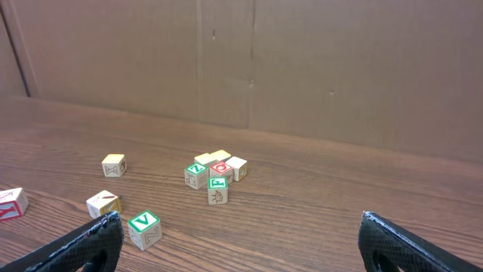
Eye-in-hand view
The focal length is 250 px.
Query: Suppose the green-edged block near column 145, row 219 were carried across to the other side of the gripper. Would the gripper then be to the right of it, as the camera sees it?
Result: no
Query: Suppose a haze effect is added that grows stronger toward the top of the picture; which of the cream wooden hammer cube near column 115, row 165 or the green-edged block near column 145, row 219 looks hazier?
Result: the cream wooden hammer cube
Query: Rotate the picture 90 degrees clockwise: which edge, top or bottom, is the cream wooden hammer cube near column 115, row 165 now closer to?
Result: top
